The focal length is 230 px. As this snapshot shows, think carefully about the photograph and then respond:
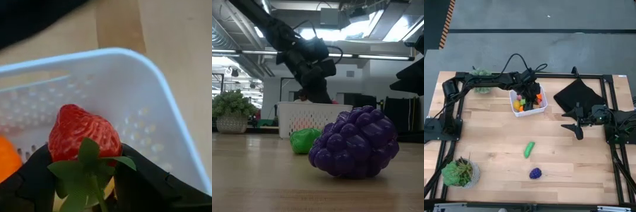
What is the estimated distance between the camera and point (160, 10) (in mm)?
256

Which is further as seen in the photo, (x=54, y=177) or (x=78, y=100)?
(x=78, y=100)

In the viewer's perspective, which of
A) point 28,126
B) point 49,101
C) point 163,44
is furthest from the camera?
point 163,44

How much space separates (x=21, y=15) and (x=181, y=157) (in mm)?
173

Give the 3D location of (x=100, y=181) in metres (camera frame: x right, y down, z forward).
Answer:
(-0.002, 0.027, 0.082)

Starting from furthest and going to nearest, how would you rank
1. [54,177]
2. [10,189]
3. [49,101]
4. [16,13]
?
[16,13]
[49,101]
[54,177]
[10,189]

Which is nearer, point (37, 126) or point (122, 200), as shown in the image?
point (122, 200)

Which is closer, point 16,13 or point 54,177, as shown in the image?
point 54,177

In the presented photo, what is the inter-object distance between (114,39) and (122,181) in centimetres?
16.8

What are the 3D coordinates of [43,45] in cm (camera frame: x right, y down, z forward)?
(-5.7, -5.5, 20.5)

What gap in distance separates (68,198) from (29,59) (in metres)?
0.148

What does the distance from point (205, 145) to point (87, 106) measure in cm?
11.6

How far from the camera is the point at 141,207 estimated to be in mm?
73

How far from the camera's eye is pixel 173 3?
26.5cm

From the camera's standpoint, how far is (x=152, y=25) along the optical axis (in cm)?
24.6

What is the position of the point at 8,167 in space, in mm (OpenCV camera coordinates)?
(-59, 37, 128)

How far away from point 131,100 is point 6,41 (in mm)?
124

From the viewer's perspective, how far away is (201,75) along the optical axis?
0.240m

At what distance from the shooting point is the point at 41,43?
8.08 inches

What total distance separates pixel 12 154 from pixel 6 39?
109mm

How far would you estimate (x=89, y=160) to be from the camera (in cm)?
8.1

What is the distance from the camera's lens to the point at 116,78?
0.135m

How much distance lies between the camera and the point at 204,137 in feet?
0.708
